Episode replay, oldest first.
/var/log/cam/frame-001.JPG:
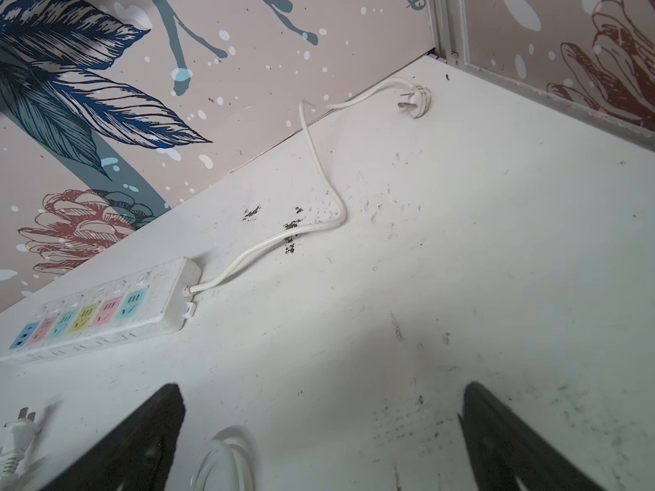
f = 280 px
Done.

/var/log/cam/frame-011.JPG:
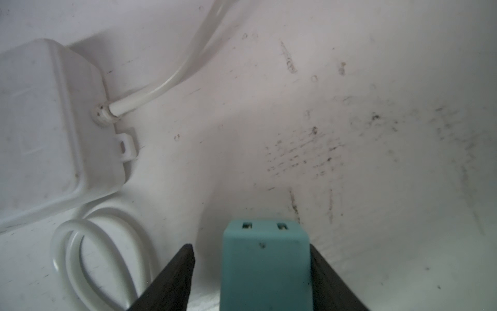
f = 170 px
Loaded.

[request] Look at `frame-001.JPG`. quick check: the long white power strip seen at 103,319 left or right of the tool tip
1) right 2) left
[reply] 2
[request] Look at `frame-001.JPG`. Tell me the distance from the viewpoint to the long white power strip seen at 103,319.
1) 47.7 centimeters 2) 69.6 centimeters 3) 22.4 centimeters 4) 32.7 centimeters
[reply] 4
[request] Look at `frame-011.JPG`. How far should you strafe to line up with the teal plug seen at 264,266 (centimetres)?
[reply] right: 0.8 centimeters
